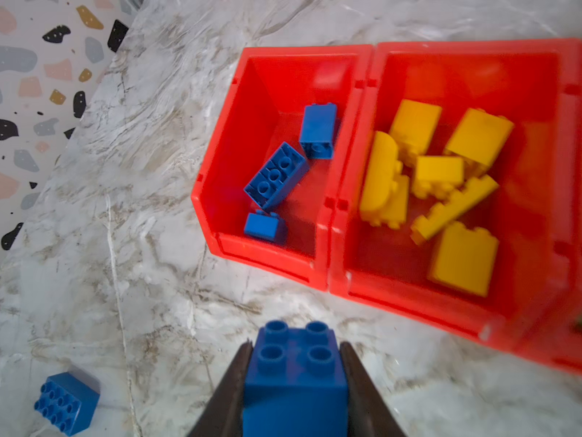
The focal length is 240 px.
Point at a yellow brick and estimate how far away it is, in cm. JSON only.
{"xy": [466, 249], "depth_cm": 17.2}
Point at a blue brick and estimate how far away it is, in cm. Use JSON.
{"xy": [284, 169], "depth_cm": 24.6}
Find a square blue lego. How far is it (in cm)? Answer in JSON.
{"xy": [294, 396], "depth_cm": 7.1}
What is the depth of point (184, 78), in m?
0.36
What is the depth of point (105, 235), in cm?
33.1
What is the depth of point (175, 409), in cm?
24.2
